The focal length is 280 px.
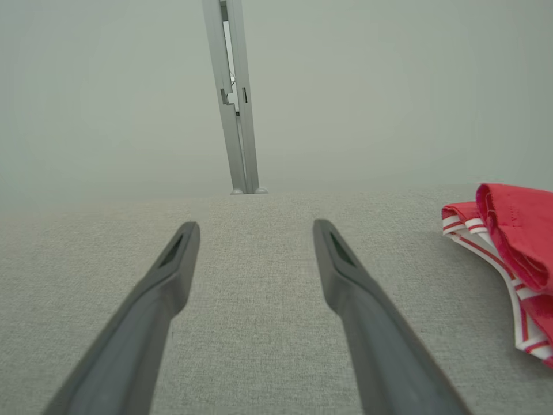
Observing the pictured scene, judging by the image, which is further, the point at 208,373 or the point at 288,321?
the point at 288,321

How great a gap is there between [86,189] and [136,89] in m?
0.374

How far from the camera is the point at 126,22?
1.953 ft

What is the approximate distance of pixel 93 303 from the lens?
0.263 metres

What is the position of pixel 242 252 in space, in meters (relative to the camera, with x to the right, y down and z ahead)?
(-0.039, 0.051, 0.319)

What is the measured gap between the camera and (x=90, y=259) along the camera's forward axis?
32.3cm

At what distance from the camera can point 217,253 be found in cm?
32.2

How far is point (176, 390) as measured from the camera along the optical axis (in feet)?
0.639

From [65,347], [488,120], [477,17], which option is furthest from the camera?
[488,120]

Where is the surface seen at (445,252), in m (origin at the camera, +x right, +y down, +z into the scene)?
(0.174, 0.046, 0.311)

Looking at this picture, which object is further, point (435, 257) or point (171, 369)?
point (435, 257)

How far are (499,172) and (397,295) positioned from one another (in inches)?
25.77

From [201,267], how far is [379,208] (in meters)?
0.249

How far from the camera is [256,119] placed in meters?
0.693

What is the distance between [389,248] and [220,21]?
574 millimetres

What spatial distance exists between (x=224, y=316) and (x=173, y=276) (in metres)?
0.183

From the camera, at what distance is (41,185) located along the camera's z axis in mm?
817

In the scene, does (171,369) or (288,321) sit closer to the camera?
(171,369)

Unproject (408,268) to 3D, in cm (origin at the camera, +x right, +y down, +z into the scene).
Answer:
(12.7, 6.0, 29.0)

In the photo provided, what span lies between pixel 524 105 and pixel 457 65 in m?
0.181

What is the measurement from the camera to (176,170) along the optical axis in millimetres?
768

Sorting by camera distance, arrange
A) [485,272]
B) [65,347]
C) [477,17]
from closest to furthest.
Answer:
[65,347] < [485,272] < [477,17]

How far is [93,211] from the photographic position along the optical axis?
0.447 metres
